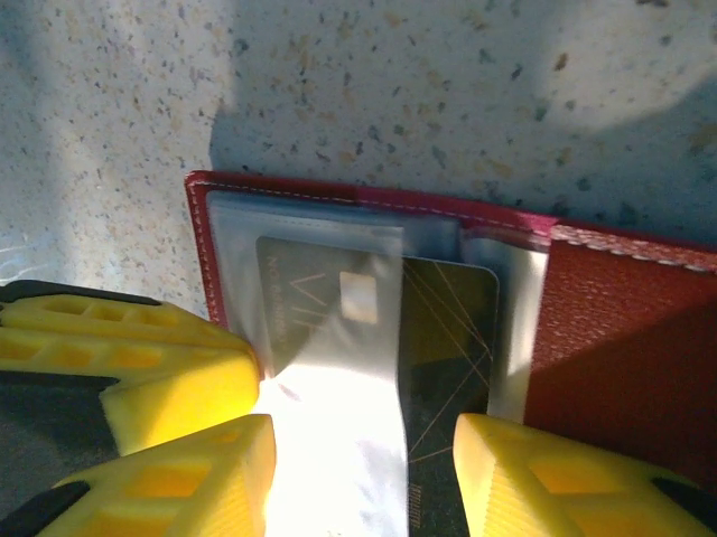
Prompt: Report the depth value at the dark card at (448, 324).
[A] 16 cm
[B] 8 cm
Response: [B]

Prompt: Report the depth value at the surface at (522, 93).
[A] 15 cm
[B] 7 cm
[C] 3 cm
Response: [B]

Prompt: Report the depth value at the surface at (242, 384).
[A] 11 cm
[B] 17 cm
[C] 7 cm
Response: [A]

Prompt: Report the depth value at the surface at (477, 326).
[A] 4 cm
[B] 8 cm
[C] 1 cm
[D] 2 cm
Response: [B]

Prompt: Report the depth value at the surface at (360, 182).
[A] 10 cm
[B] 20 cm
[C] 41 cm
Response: [A]

